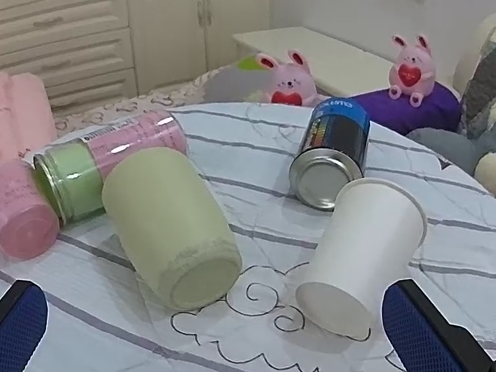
If the pale green cup near 174,234 were shoved sideways into the pink cup near 6,198, which side of the pale green cup near 174,234 would take the hit, right or left, as the camera sees it?
Answer:
left
If someone who confuses left with right were asked to point at the object on the right here, which would they point at, the white paper cup near 376,231 or the pale green cup near 174,234?
Answer:
the pale green cup
For someone standing across from the camera and looking straight back at it, is the pink cup near 6,198 to the right or left of the white paper cup near 376,231?
Answer:
right
